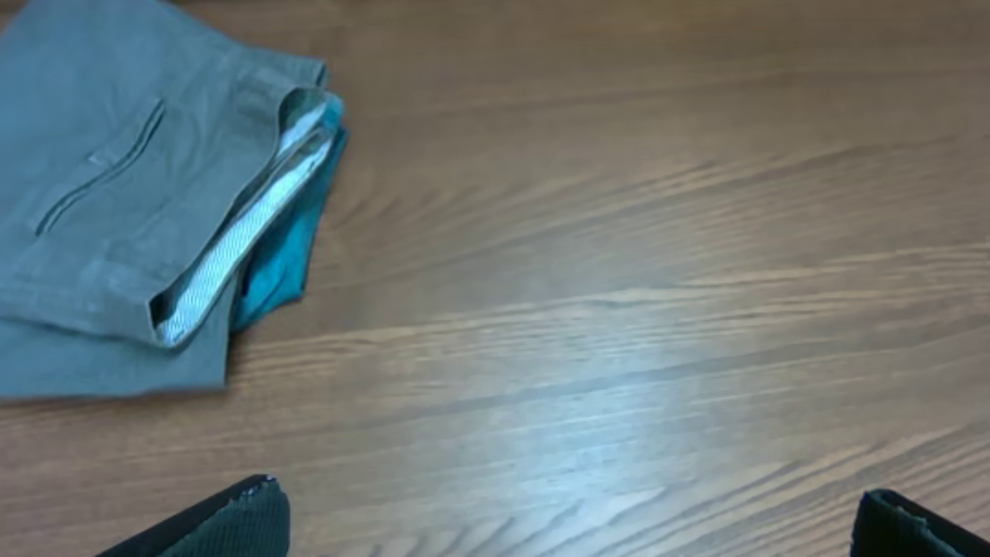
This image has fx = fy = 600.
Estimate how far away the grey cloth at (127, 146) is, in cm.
43.2
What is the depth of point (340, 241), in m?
0.505
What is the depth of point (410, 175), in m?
0.537
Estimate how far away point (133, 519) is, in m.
0.407
